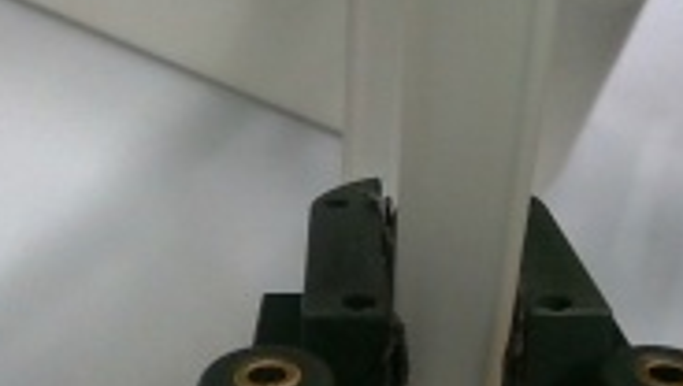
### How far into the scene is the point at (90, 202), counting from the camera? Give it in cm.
Close to 27.5cm.

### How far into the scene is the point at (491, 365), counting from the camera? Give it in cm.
Close to 7.7cm.

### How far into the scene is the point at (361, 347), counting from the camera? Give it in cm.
Close to 7.7cm.

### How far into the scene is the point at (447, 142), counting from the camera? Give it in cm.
Close to 6.7cm.

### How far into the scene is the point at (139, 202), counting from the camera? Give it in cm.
Close to 27.7cm.

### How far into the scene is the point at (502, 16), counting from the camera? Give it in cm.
Close to 6.1cm.

